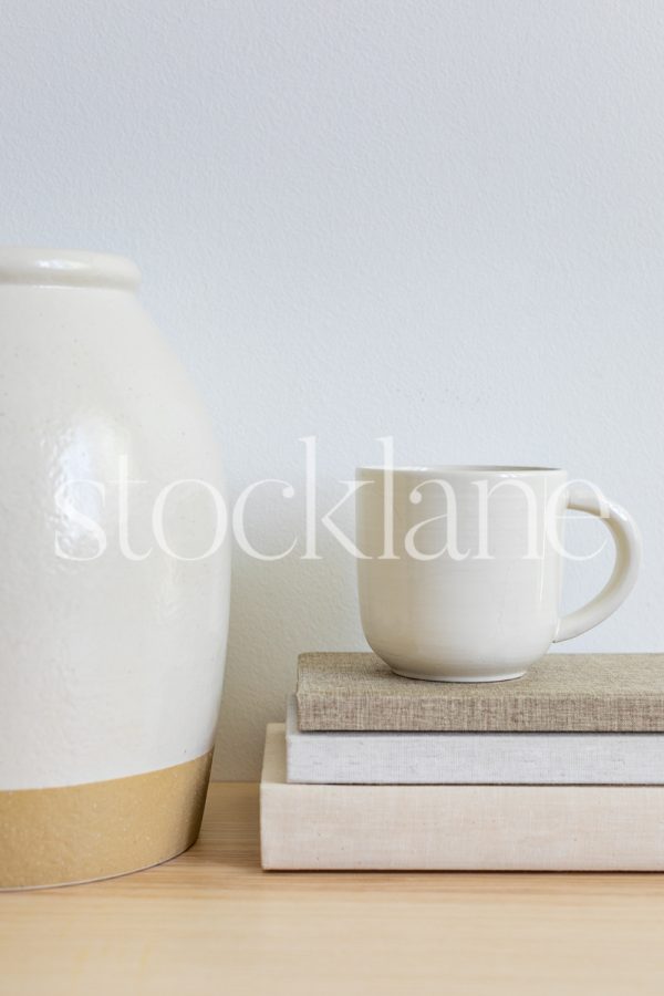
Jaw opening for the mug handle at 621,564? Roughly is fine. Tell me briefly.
Best guess: 39 mm.
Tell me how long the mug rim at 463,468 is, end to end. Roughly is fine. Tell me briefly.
Somewhere around 90 mm.
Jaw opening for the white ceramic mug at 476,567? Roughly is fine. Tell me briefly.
It's about 114 mm across.
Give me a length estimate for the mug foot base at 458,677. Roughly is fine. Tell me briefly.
I'd say 55 mm.
